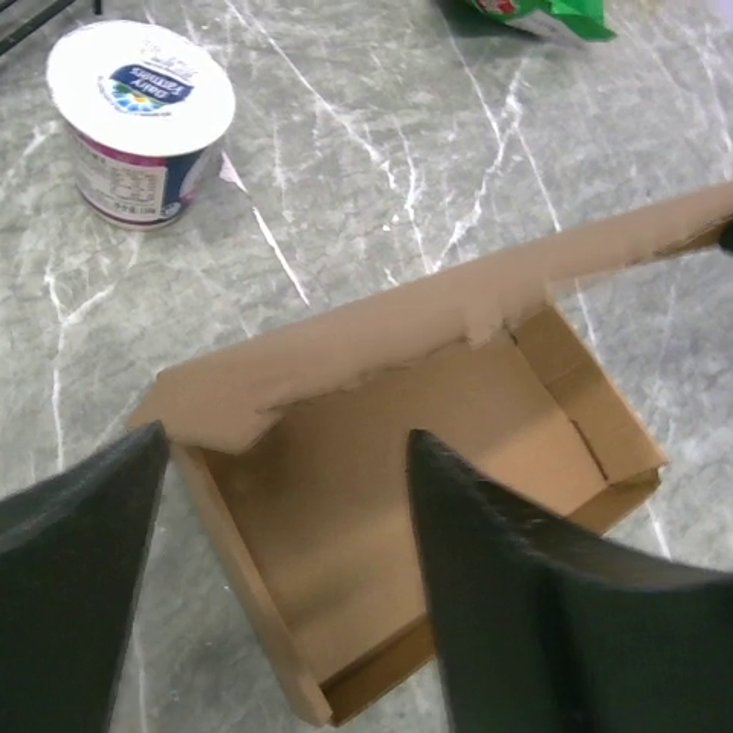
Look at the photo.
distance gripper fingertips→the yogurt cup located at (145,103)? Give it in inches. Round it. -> 6 in
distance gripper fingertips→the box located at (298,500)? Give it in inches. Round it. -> 4 in
